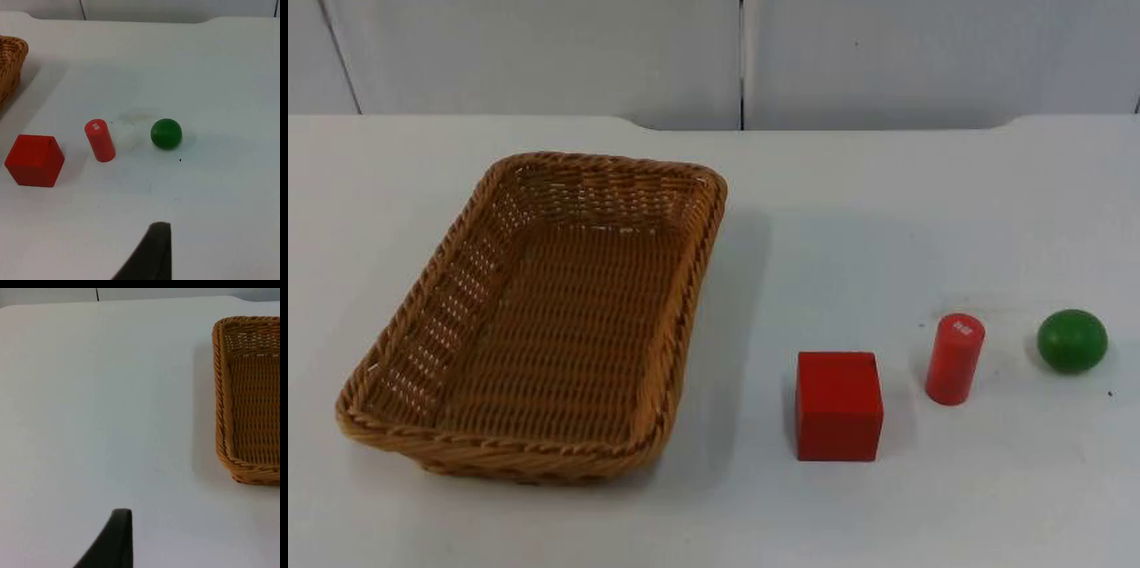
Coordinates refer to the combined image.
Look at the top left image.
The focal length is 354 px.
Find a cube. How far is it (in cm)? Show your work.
Location: (34, 160)
Opposite edges: (33, 186), (36, 136)
Size in the image = √((36 − 33)² + (186 − 136)²) = 50 px
Real size ≈ 6.8 cm
Distance from the camera = focal length × real size / size in the image = 354 × 6.8 / 50 = 48.1 cm
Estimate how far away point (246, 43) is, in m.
0.671
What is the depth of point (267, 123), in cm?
53.7
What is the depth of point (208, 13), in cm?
73.3
